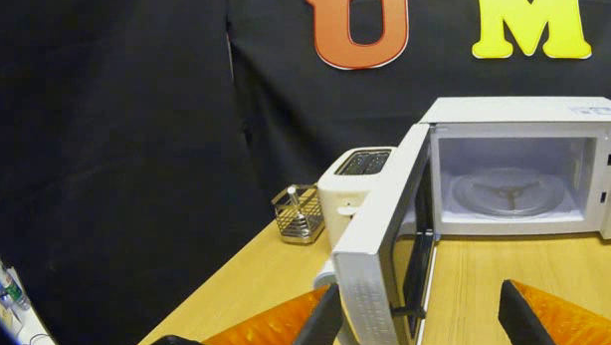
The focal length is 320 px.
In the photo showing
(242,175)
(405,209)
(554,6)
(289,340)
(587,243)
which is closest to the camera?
(289,340)

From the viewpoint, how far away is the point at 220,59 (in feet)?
2.779

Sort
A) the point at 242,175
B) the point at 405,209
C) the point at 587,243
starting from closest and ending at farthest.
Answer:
the point at 405,209, the point at 587,243, the point at 242,175

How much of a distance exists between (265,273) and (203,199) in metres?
0.409

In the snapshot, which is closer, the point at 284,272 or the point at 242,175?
the point at 284,272

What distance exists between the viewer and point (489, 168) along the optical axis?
0.589 metres

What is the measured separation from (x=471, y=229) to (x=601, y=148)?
27.5 centimetres

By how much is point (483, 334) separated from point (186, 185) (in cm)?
76.5

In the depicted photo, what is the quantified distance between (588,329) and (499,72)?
800 mm

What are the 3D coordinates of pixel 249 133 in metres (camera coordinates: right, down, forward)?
(-0.172, -0.127, 0.939)

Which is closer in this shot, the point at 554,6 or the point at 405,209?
the point at 405,209

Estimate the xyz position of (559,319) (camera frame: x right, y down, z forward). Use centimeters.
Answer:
(8.8, 6.8, 8.0)

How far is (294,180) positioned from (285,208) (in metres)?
0.377

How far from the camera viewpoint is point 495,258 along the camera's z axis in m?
0.422

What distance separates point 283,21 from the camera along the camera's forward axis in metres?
0.815

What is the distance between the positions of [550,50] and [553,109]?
13.88 inches

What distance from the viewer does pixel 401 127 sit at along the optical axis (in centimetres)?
79.5

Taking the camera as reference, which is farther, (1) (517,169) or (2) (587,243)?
(1) (517,169)

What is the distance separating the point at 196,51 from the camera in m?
0.790

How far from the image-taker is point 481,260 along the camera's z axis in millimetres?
428

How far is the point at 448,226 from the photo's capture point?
507 millimetres

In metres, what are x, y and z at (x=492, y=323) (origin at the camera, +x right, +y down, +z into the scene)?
(0.211, 0.224, 0.307)

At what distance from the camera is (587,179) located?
35.9 centimetres
